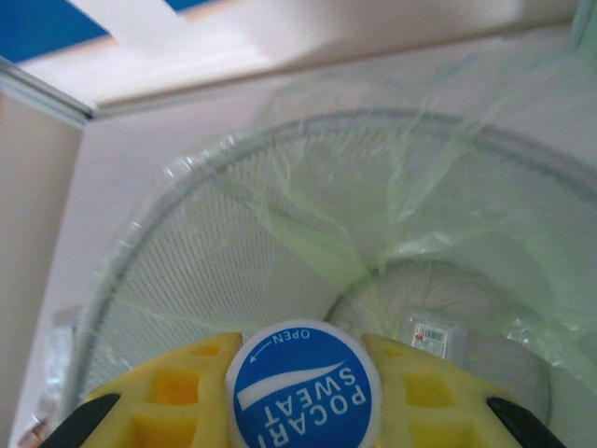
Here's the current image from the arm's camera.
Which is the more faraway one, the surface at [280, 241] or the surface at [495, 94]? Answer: the surface at [280, 241]
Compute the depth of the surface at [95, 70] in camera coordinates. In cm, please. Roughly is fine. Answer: 62 cm
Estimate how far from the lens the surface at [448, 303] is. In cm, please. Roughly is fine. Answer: 36 cm
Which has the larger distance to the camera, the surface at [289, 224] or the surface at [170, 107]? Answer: the surface at [170, 107]
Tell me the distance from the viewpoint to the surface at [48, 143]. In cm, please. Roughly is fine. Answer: 72 cm
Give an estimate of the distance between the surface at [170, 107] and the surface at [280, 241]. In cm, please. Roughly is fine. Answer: 49 cm
